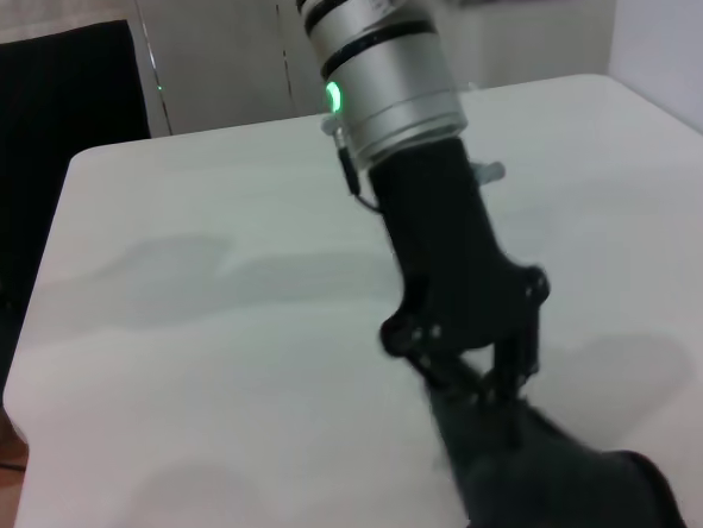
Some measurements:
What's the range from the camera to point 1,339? 58 inches
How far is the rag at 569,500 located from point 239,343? 10 inches
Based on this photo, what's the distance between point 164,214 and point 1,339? 41 inches
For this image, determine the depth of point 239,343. 18 inches
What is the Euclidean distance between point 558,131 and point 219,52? 49 inches
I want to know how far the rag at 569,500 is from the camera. 11 inches
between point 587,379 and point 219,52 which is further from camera Point 219,52
